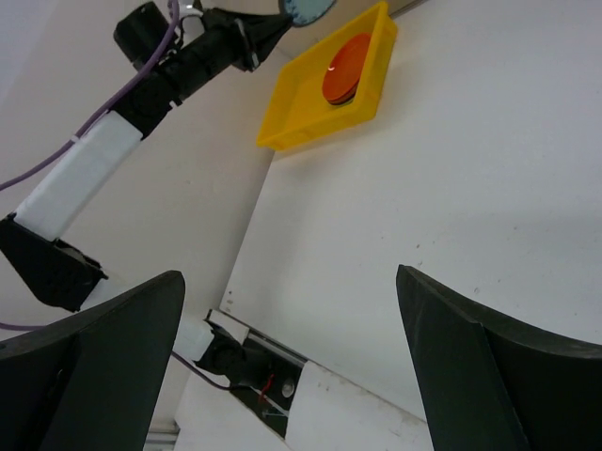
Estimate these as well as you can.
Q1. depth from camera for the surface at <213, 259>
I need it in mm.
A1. Maybe 934 millimeters.

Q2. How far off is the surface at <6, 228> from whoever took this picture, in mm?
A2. 418 millimeters.

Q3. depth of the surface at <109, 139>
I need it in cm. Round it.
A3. The camera is 47 centimeters from the surface at <109, 139>.

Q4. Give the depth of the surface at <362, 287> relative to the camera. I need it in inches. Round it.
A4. About 22 inches.

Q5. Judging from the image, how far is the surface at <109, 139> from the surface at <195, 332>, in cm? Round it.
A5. 30 centimeters

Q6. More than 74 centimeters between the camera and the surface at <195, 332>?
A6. no

